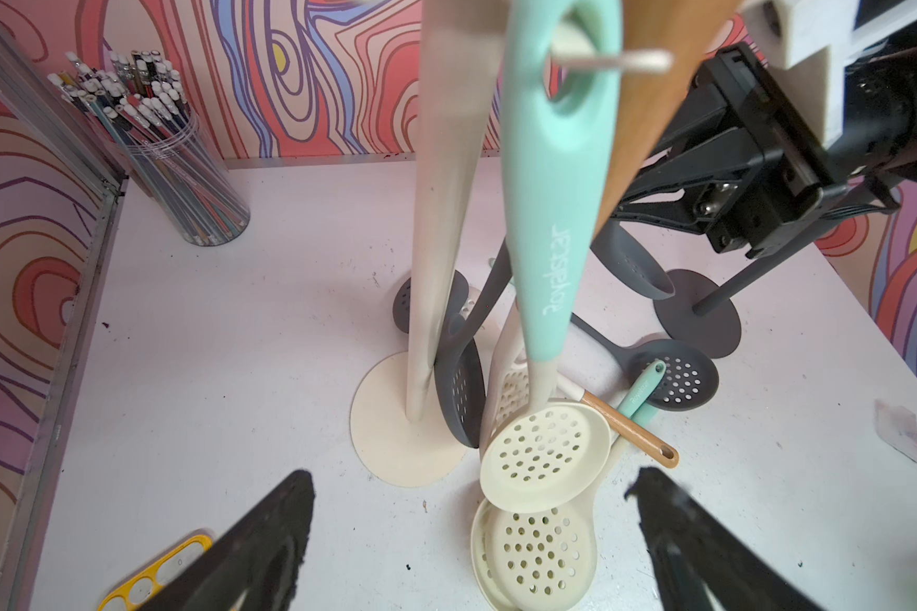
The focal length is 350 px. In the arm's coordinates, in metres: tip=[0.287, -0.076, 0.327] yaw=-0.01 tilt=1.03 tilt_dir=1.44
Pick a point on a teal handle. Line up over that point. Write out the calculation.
Teal handle: pixel (647, 381)
Spot straight below the gripper: (417, 513)
Error right in the image ≈ 0.266 m
Error up in the image ≈ 0.129 m
Image right, in the arm's axes = (cos(yaw), sin(yaw)) = (cos(-0.01), sin(-0.01)) = (1.000, -0.010)
Image up, in the arm's axes = (-sin(yaw), cos(yaw)) = (0.010, 1.000)
Move = error right × image right + error up × image up = 0.266 × (1.000, -0.010) + 0.129 × (0.010, 1.000) = (0.267, 0.126) m
Target = tip + move = (0.287, -0.076) + (0.267, 0.126) = (0.554, 0.050) m
Distance to move = √(0.267² + 0.126²) = 0.295 m
Lined up before moving (within 0.02 m)? 0.295 ≥ 0.02, so no
